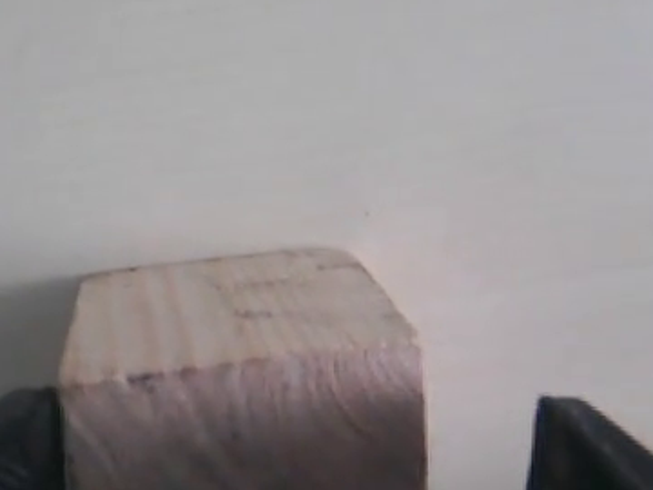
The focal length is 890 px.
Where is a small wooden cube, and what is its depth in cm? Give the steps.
Position in the image: (242, 392)
Opposite edges: (71, 488), (424, 450)
Apparent size = √((424 - 71)² + (488 - 450)²) = 355 px
Actual size ≈ 4.9 cm
Distance = focal length · actual size / apparent size = 890 · 4.9 / 355 = 12.3 cm
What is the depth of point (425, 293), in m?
0.18
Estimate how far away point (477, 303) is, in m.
0.18
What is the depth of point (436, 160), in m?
0.17
